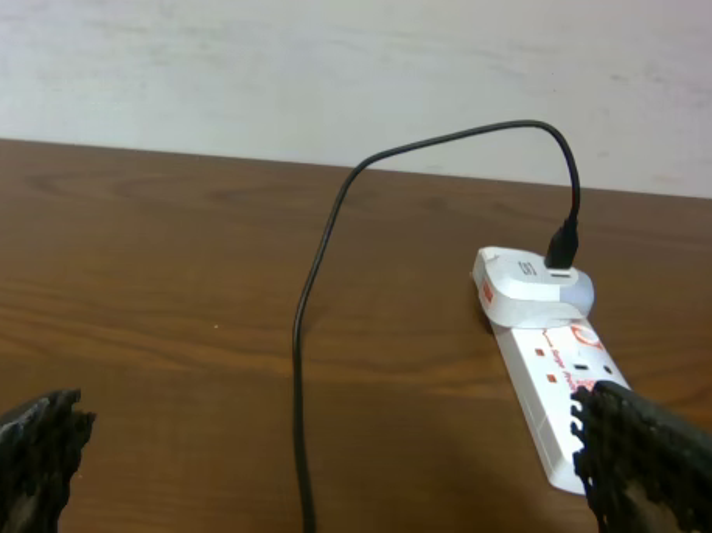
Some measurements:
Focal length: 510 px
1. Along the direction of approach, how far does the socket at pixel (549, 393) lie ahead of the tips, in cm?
roughly 16.3 cm
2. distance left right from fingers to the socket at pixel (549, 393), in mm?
134 mm to the right
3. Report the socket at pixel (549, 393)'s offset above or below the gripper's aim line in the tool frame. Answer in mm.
128 mm down
